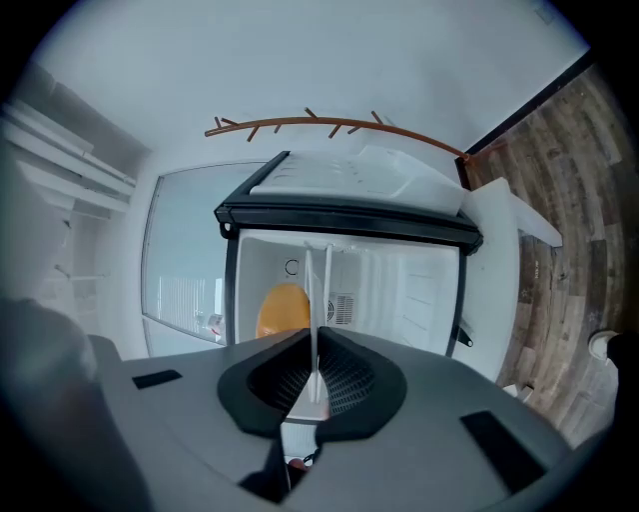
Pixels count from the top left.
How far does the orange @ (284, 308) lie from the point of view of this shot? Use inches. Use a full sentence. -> The orange @ (284, 308) has a depth from the camera of 5.3in.
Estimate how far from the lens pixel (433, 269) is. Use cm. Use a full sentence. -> From the viewpoint of this photo, pixel (433, 269) is 27.7cm away.
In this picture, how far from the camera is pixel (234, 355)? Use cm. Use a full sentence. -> The distance between the lens and pixel (234, 355) is 6.4cm.
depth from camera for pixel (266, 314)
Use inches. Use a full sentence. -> Looking through the camera, pixel (266, 314) is about 5.3in away.
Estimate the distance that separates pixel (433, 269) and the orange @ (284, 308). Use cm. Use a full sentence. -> The distance of pixel (433, 269) from the orange @ (284, 308) is about 31.3cm.
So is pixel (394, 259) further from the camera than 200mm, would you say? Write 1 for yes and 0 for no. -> 1
